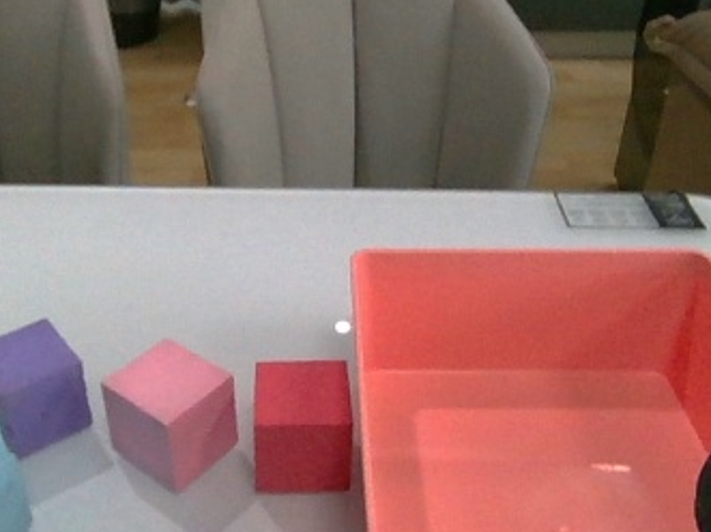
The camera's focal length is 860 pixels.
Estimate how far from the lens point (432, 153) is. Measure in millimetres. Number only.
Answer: 1103
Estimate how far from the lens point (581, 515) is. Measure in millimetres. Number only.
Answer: 542
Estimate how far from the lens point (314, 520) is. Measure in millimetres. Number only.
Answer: 534
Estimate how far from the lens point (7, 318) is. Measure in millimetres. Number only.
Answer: 696
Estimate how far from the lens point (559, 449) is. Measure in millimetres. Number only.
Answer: 590
